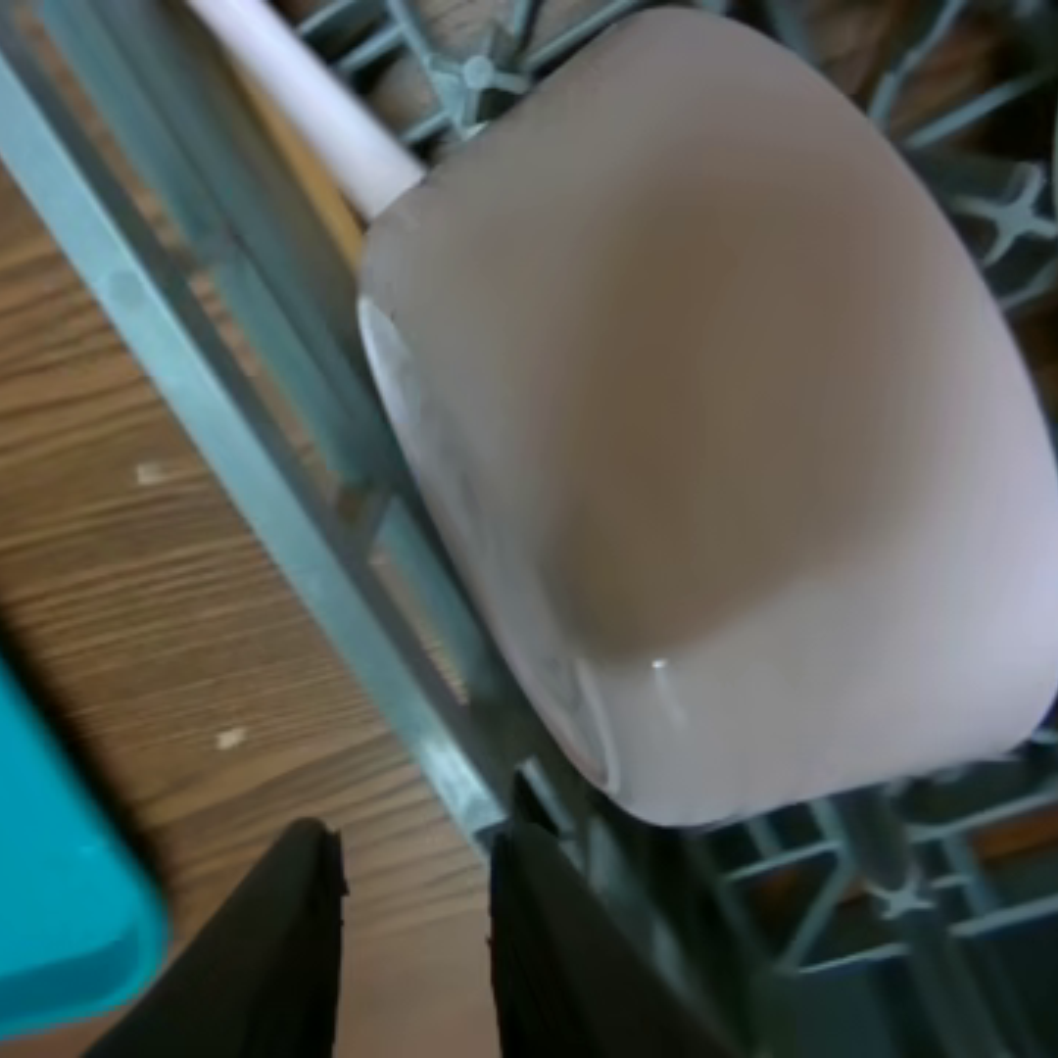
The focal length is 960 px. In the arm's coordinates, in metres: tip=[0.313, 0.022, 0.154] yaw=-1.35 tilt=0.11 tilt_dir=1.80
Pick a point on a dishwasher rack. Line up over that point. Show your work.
Dishwasher rack: at (216, 412)
Spot straight below the gripper: (489, 396)
Offset right in the picture ≈ -0.037 m
Offset up in the picture ≈ 0.028 m
Picture right, in the arm's axes = (cos(yaw), sin(yaw)) = (cos(-1.35), sin(-1.35)) = (0.219, -0.976)
Picture up, in the arm's axes = (-sin(yaw), cos(yaw)) = (0.976, 0.219)
Move = offset right · picture right + offset up · picture up = -0.037 · (0.219, -0.976) + 0.028 · (0.976, 0.219) = (0.019, 0.042) m
Target = tip + move = (0.313, 0.022) + (0.019, 0.042) = (0.332, 0.064) m
Length of the move = √(0.019² + 0.042²) = 0.046 m
Lined up before moving (within 0.02 m)? 0.046 ≥ 0.02, so no
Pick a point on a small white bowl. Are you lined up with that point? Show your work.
Small white bowl: at (745, 559)
Spot straight below the gripper: (489, 396)
Offset right in the picture ≈ 0.036 m
Offset up in the picture ≈ 0.022 m, ignoring height (the point only appears below the landing spot because of the viewpoint)
Picture right, in the arm's axes = (cos(yaw), sin(yaw)) = (cos(-1.35), sin(-1.35)) = (0.219, -0.976)
Picture up, in the arm's axes = (-sin(yaw), cos(yaw)) = (0.976, 0.219)
Move = offset right · picture right + offset up · picture up = 0.036 · (0.219, -0.976) + 0.022 · (0.976, 0.219) = (0.029, -0.030) m
Target = tip + move = (0.313, 0.022) + (0.029, -0.030) = (0.342, -0.008) m
Length of the move = √(0.029² + (-0.030)²) = 0.042 m
Lined up (within 0.02 m)? 0.042 ≥ 0.02, so no
